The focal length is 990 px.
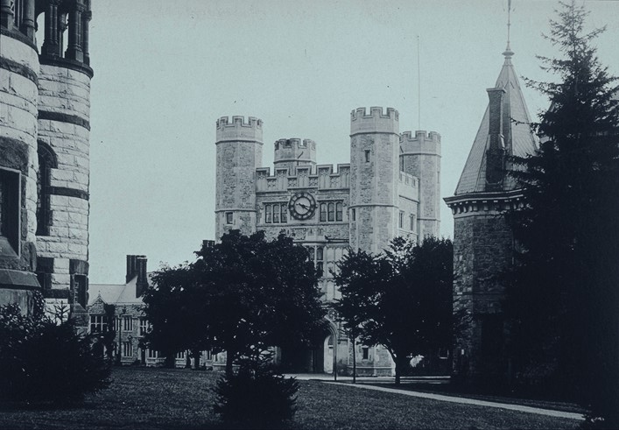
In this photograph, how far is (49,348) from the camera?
16.0 meters

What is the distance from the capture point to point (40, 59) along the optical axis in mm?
22969

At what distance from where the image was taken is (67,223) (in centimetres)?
2309

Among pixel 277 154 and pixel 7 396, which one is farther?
pixel 277 154

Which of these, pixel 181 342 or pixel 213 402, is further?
pixel 181 342

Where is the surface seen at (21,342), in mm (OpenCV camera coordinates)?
(-4713, 2092, 16141)

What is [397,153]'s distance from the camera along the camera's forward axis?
7094 cm

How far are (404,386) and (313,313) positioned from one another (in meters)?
8.36

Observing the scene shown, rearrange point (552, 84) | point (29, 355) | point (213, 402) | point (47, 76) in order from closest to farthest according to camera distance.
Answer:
1. point (29, 355)
2. point (213, 402)
3. point (47, 76)
4. point (552, 84)

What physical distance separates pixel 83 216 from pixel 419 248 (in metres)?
27.6

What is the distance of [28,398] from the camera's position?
53.2ft

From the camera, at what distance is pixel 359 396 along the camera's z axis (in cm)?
2505

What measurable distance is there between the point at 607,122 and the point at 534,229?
12.6ft

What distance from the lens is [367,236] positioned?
69.1 m

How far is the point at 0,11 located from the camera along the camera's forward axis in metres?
17.6

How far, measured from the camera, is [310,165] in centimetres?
7425

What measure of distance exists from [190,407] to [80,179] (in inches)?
300

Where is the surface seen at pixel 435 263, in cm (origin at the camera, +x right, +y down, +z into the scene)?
(597, 228, 4672)

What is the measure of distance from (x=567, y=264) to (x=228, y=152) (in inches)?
2078

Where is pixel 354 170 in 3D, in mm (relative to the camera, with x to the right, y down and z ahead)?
(3205, -3205, 70812)

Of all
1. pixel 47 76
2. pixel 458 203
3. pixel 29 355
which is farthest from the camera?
pixel 458 203

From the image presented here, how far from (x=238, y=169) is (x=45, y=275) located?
5101cm

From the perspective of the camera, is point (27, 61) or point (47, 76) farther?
point (47, 76)
